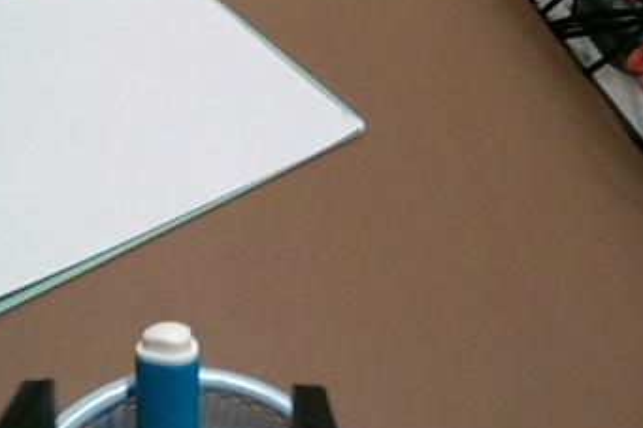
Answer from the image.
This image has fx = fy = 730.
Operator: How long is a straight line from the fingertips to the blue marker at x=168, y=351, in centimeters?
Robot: 1.6 cm
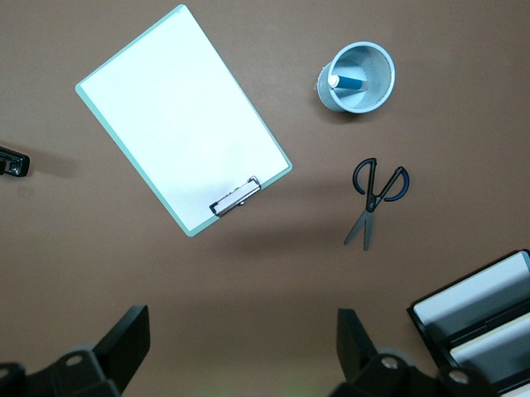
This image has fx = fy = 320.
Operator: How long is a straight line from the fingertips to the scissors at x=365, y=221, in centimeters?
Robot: 44.0 cm
